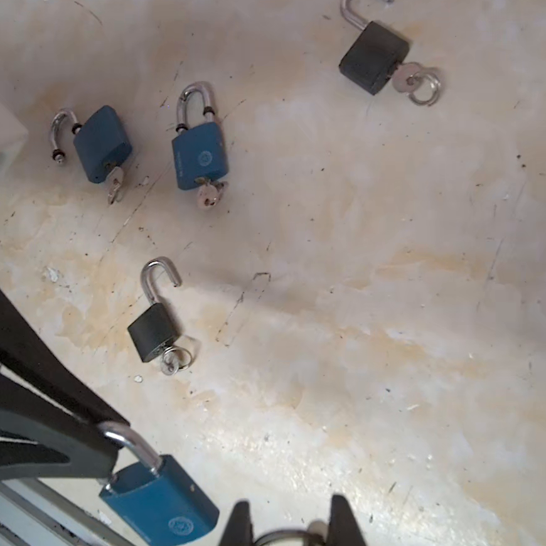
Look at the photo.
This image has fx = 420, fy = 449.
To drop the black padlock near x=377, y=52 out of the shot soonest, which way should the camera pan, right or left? Left
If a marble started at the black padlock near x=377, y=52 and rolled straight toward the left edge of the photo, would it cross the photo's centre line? Yes
